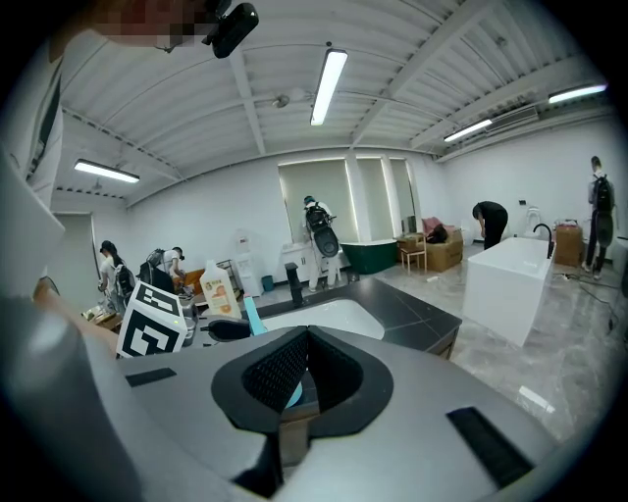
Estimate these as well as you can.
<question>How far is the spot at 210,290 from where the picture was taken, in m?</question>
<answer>I'd say 0.522 m.</answer>
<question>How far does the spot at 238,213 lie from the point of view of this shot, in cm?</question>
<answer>Somewhere near 267.1 cm.</answer>
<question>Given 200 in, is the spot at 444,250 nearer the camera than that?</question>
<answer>yes</answer>
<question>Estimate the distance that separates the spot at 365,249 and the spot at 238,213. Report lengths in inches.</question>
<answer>It's about 97.5 in.</answer>
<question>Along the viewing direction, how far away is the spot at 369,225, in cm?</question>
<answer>Approximately 314.6 cm.</answer>
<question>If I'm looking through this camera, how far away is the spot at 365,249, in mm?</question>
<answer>That's 2536 mm.</answer>
